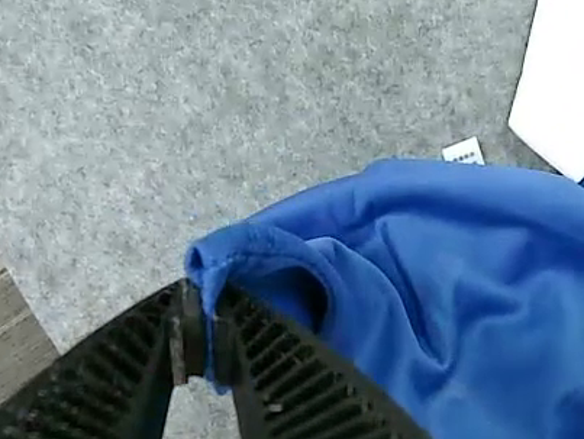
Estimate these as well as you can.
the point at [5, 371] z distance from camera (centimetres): 107.5
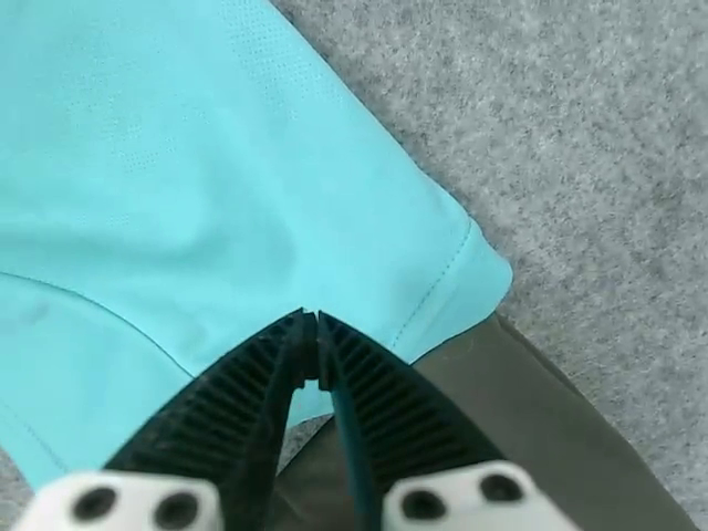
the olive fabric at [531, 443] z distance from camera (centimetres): 21.2
